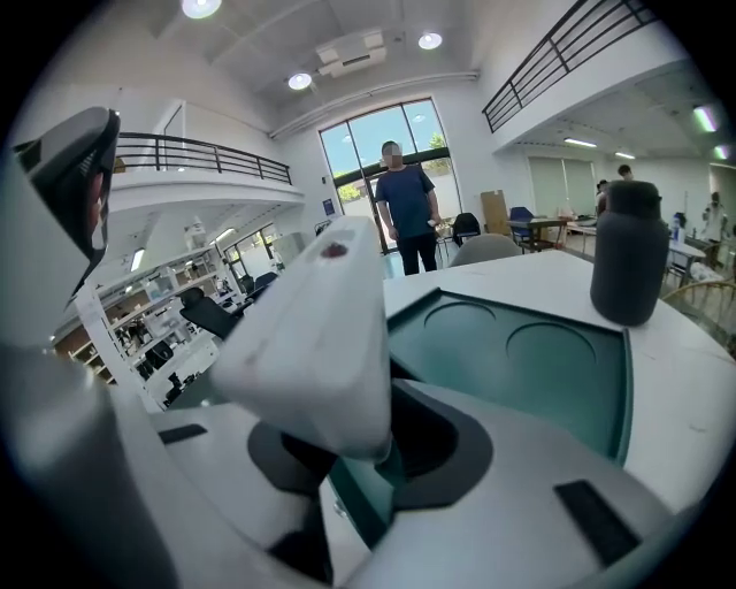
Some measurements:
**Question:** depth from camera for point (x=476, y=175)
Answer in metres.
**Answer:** 3.829 m

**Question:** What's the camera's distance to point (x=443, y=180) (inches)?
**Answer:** 171.9 in

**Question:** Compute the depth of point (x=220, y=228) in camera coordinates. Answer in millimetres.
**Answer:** 3769 mm

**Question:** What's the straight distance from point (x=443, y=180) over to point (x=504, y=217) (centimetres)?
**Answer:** 204.2 cm

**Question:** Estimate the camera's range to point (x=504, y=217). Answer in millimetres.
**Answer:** 3865 mm

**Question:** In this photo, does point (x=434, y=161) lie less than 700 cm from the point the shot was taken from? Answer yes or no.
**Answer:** yes

